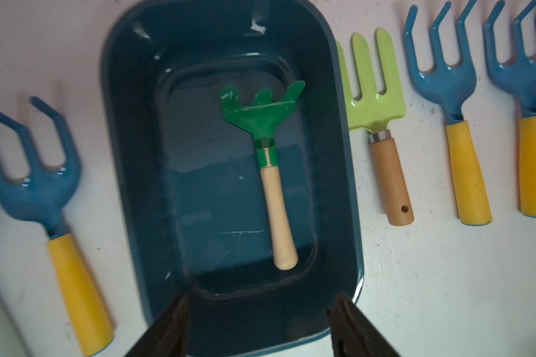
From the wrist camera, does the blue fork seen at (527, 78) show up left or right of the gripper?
right
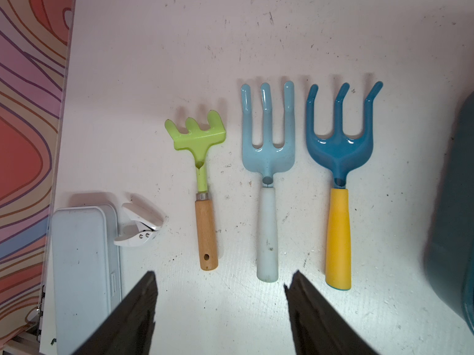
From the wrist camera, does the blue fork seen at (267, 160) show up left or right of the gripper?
right
